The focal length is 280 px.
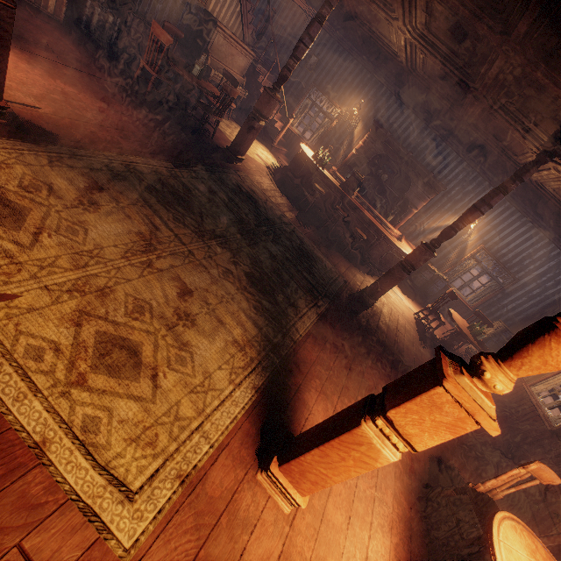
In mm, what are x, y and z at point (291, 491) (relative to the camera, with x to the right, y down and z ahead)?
(80, 1546, 2057)

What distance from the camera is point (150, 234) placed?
3.13 m

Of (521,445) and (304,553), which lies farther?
(521,445)

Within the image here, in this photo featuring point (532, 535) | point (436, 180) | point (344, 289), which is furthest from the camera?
point (436, 180)

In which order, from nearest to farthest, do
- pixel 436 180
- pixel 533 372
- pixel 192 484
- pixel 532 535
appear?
pixel 533 372, pixel 192 484, pixel 532 535, pixel 436 180

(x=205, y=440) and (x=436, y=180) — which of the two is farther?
(x=436, y=180)

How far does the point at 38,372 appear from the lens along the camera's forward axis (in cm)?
172

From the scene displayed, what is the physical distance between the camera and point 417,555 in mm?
2646

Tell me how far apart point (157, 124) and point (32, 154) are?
9.87 ft

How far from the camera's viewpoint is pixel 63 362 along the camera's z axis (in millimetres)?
1836

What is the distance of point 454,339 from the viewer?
7234 millimetres

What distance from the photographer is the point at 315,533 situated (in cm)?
217

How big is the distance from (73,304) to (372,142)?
9.82 metres

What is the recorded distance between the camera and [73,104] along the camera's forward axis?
3918mm

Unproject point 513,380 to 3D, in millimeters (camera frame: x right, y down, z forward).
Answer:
(1131, 488, 1363)

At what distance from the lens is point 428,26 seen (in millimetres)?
4500

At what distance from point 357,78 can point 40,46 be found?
8.62 metres

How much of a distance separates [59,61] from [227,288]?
470cm

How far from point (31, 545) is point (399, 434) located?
1895 mm

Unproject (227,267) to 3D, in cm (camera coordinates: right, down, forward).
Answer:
(-69, -16, 364)

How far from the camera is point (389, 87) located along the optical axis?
29.6ft

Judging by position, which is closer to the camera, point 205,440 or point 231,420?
point 205,440

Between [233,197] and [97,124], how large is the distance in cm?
222
